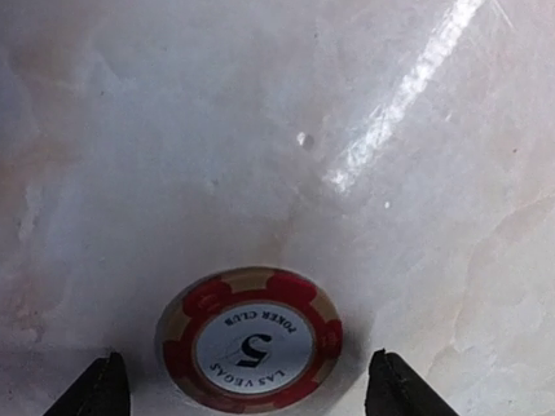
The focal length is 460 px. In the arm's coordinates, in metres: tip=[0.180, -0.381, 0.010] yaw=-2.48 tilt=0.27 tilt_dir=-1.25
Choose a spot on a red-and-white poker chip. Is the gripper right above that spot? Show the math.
Red-and-white poker chip: at (252, 339)
Where the gripper would land: (244, 371)
Gap right in the image ≈ 0.001 m
Gap up in the image ≈ 0.009 m
Image right, in the arm's axes = (cos(yaw), sin(yaw)) = (cos(-2.48), sin(-2.48)) = (-0.789, -0.614)
Image up, in the arm's axes = (-sin(yaw), cos(yaw)) = (0.614, -0.789)
Move = gap right × image right + gap up × image up = 0.001 × (-0.789, -0.614) + 0.009 × (0.614, -0.789) = (0.005, -0.008) m
Goal = tip + move = (0.180, -0.381) + (0.005, -0.008) = (0.185, -0.389) m
Distance to move = √(0.005² + (-0.008)²) = 0.009 m
Lined up (within 0.02 m)? 0.009 < 0.02, so yes
